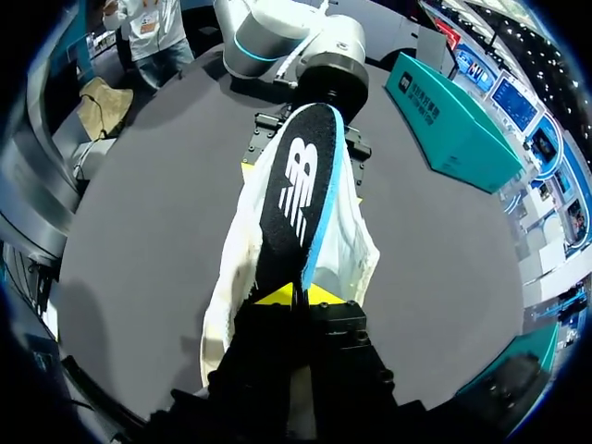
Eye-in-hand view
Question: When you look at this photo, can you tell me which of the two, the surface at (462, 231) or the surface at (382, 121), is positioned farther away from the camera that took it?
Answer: surface at (382, 121)

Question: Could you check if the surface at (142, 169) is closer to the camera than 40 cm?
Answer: yep

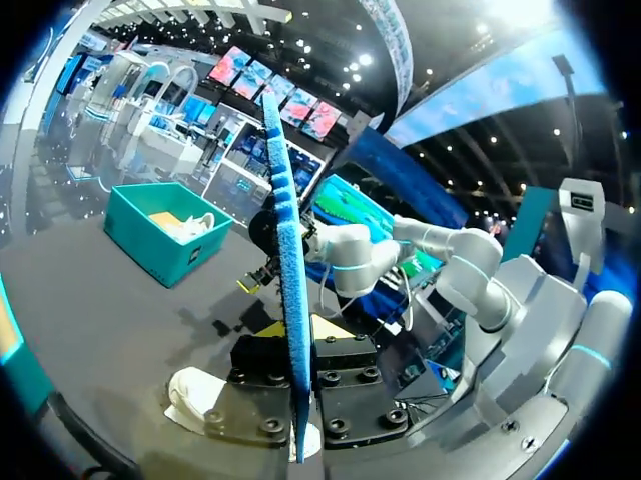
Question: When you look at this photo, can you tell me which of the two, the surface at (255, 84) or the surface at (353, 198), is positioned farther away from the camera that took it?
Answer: surface at (255, 84)

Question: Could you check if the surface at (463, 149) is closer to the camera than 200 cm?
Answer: nope

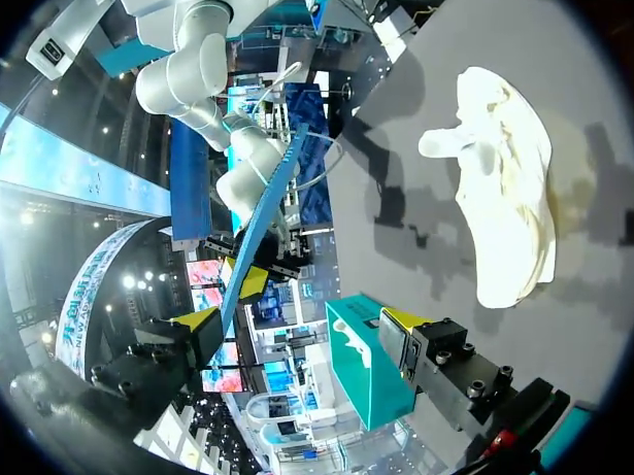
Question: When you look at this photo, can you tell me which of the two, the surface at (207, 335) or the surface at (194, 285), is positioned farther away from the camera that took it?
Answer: surface at (194, 285)

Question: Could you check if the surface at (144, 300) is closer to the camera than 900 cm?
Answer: yep

